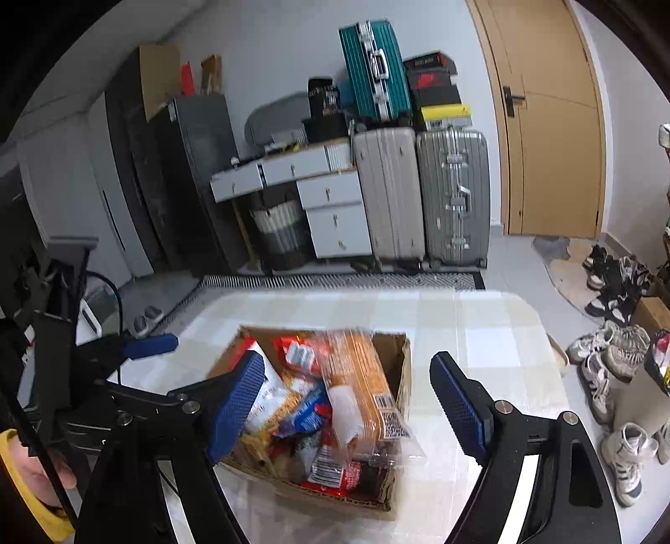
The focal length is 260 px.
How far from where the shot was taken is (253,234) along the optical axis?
2116 millimetres

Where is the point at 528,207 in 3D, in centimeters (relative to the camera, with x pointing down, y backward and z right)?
(-71.3, -173.0, 155.8)

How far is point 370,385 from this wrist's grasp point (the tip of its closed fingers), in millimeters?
62

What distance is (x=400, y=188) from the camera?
149.3cm

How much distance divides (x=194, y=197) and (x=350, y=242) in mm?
1393

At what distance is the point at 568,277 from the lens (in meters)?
1.248

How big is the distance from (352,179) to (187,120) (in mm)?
1555

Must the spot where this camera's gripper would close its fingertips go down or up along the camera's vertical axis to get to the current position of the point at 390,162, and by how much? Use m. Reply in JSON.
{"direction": "up", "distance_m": 0.820}

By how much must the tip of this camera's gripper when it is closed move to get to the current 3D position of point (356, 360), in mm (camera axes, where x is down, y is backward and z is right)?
(19, -69, 6)

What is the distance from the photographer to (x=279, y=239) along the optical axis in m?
1.923

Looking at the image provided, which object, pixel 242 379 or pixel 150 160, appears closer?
pixel 242 379

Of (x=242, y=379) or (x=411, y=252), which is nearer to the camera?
(x=242, y=379)

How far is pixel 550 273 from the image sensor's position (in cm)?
133.7

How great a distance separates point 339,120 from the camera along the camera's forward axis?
1.448 meters

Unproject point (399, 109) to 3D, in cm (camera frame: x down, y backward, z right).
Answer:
(-121.0, -138.2, 35.0)

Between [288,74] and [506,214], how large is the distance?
228.2 centimetres

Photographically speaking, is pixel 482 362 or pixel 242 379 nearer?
pixel 242 379

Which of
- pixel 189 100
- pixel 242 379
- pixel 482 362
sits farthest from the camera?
pixel 189 100

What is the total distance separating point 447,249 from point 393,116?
0.987 meters

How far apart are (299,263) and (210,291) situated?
0.854m

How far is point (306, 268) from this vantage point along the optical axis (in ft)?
6.727

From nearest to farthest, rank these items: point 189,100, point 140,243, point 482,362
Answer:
1. point 482,362
2. point 189,100
3. point 140,243

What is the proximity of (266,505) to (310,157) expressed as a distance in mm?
1704

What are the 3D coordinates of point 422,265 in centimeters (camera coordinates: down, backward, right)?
(-17.8, -174.6, 52.6)

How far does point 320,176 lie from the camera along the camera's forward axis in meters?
1.574

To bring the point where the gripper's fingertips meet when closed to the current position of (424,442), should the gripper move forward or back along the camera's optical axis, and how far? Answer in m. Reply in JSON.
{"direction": "forward", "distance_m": 0.119}

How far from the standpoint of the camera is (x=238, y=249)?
2.239 metres
